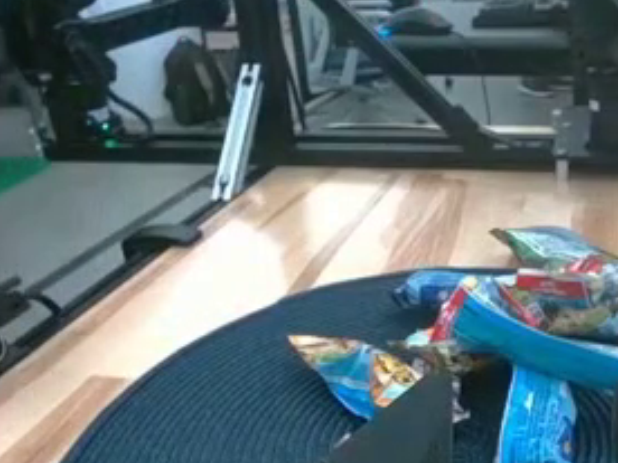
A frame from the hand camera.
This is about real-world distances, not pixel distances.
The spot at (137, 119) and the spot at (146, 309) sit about 47.5 centimeters from each other.
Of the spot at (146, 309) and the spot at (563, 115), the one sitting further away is the spot at (563, 115).
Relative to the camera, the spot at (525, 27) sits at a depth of 120.9 centimeters.
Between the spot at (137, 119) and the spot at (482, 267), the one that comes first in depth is the spot at (482, 267).
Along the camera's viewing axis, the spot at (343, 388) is 36.9 centimeters out.
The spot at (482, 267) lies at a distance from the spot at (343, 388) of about 19.5 centimeters.
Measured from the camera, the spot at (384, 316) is 46.8 centimeters away.
